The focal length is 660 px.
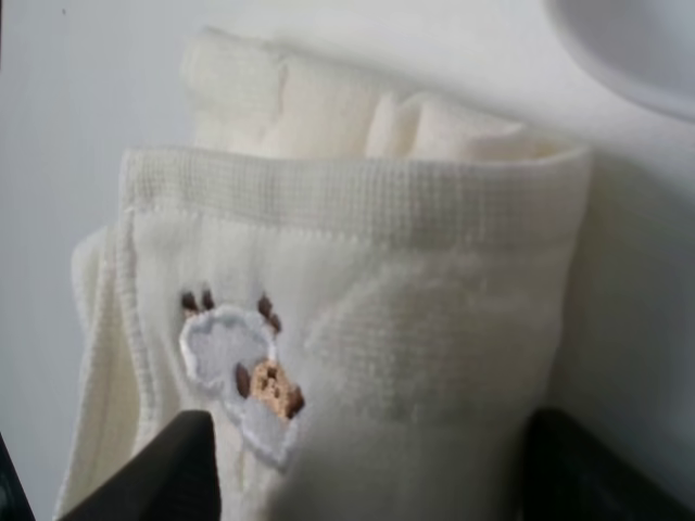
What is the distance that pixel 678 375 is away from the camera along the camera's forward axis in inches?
3.89

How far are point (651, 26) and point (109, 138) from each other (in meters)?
0.225

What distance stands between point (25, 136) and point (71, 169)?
0.076 metres

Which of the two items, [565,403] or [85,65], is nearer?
[565,403]

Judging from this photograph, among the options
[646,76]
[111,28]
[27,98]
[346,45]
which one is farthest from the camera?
[27,98]

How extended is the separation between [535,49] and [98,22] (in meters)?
0.208

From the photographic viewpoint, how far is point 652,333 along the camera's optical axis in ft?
0.331

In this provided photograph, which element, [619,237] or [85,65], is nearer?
[619,237]

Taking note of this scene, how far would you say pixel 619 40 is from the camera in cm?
9.9

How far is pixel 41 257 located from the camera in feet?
1.211

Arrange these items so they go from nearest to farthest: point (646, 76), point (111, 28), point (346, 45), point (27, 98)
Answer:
point (646, 76)
point (346, 45)
point (111, 28)
point (27, 98)

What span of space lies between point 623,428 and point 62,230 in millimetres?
299

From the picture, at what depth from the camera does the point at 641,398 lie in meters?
0.103

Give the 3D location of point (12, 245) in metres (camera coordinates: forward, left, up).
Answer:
(0.418, 0.211, 0.011)

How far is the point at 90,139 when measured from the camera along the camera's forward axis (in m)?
0.287

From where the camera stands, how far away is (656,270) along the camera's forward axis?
99mm

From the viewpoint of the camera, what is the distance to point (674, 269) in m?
0.097

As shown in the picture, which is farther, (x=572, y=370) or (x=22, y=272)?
(x=22, y=272)

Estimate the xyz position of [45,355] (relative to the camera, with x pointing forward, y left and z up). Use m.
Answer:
(0.388, 0.177, -0.054)

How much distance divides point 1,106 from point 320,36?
31.6cm

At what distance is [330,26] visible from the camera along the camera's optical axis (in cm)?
15.3

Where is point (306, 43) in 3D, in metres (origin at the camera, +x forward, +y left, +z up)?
(0.161, 0.011, 0.053)

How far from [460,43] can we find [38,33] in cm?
27.3
